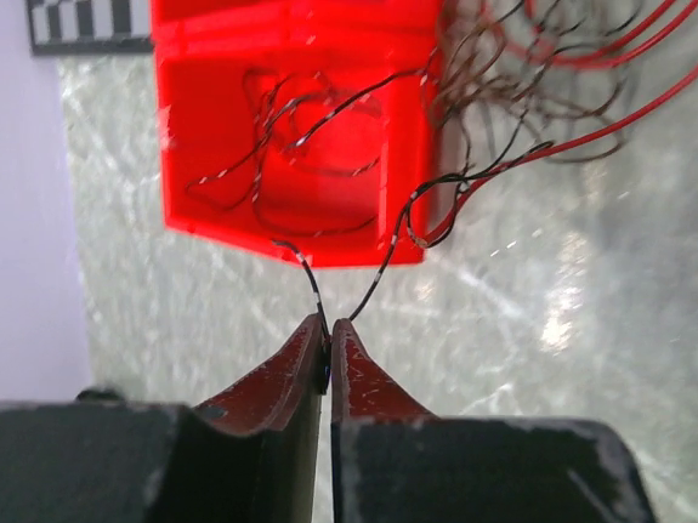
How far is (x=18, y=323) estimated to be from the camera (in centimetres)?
60.9

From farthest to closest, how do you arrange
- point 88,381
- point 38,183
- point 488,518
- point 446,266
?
point 88,381 > point 38,183 > point 446,266 > point 488,518

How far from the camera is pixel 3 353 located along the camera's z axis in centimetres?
60.4

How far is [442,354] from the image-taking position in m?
0.304

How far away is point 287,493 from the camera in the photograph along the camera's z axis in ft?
0.197

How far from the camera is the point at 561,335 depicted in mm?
255

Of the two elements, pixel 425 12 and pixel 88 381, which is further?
pixel 88 381

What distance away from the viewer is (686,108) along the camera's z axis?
0.672 feet

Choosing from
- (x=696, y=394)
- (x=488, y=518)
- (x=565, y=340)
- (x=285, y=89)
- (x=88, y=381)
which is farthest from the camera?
(x=88, y=381)

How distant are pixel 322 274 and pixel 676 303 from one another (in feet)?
0.728

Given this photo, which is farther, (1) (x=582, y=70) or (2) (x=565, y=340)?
(2) (x=565, y=340)

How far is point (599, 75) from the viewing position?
223 mm

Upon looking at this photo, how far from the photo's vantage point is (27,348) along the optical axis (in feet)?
2.045

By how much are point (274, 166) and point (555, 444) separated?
1.147ft

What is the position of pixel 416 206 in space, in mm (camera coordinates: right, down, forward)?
(37, -30, 260)

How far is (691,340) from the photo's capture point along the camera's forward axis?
21.8 centimetres

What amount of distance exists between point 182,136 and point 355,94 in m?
0.120

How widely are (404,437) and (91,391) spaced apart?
70.8 cm

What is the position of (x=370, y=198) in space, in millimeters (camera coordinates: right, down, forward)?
(14, -41, 314)

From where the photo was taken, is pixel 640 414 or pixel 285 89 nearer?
pixel 640 414

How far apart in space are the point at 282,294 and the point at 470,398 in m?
0.171

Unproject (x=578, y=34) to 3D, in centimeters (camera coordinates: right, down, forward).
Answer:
(10.9, -10.7, 22.5)

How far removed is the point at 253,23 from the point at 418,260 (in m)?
0.152
